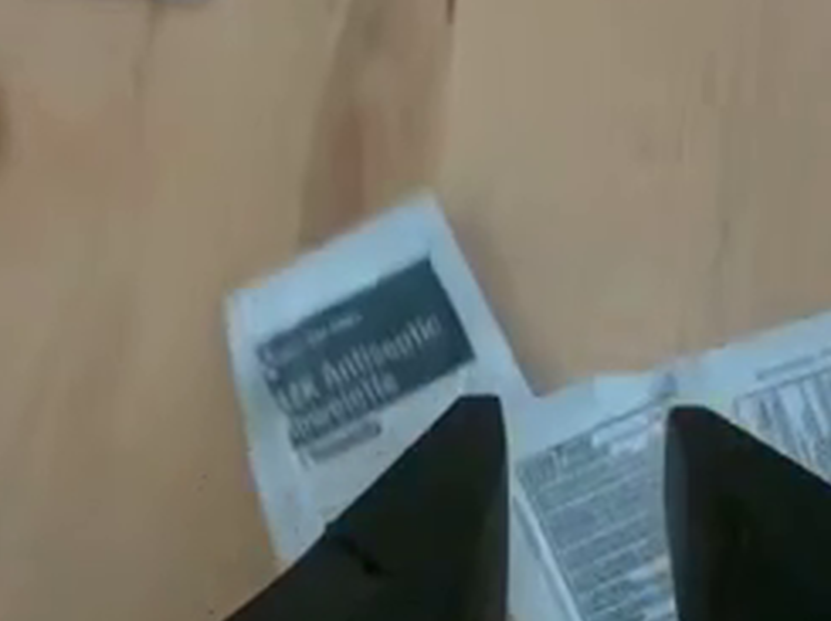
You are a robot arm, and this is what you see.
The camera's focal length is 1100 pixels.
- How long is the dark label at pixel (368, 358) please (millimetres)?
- 34 mm
